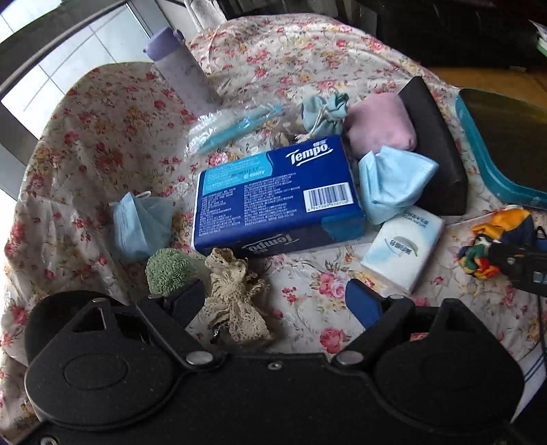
Which is nearest the camera out of the point at x=307, y=37 and the point at x=260, y=283? The point at x=260, y=283
Which is nearest the camera out of the point at x=361, y=242 and the point at x=385, y=267? The point at x=385, y=267
Which is nearest the camera out of the point at x=166, y=293 and the point at x=416, y=251? The point at x=416, y=251
So how far away from us is the point at x=83, y=66 in this picture? 0.974 meters
